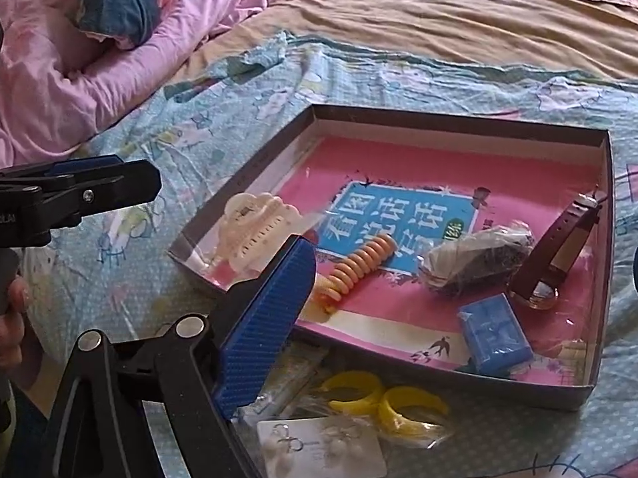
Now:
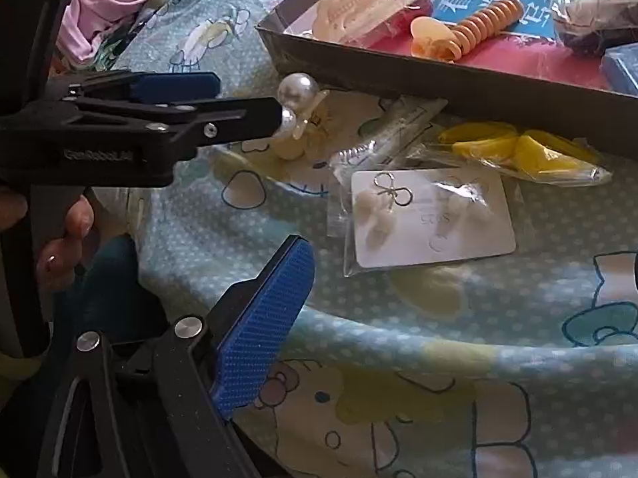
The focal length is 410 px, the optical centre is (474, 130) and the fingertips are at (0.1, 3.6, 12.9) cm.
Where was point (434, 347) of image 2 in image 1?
out of view
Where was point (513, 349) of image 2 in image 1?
out of view
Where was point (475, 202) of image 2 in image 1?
[351, 446]
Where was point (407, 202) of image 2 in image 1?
[300, 448]
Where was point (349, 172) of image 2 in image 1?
[255, 419]
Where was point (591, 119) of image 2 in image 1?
[442, 379]
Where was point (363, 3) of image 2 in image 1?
[258, 230]
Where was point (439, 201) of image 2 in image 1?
[325, 443]
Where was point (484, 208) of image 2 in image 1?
[358, 449]
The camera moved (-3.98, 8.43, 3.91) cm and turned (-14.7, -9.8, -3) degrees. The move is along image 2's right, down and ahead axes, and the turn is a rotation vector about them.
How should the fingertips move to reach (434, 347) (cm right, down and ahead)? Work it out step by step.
Same point in image 1: out of view, so can't triangulate
Estimated depth ≈ 11.5 cm
Right of the camera ≈ -1.3 cm
Down from the camera ≈ 6.8 cm
From the fingertips = (right, down, depth) - fingertips = (-1.3, 6.8, 11.5) - (0.1, 3.6, 12.9) = (-1.4, 3.2, -1.4) cm
Would the fingertips close on that exact spot? no
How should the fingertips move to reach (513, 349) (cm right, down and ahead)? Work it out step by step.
Same point in image 1: out of view, so can't triangulate
Estimated depth ≈ 11.2 cm
Right of the camera ≈ 1.2 cm
Down from the camera ≈ 6.7 cm
From the fingertips = (right, down, depth) - fingertips = (1.2, 6.7, 11.2) - (0.1, 3.6, 12.9) = (1.1, 3.1, -1.7) cm
Would the fingertips close on that exact spot? no
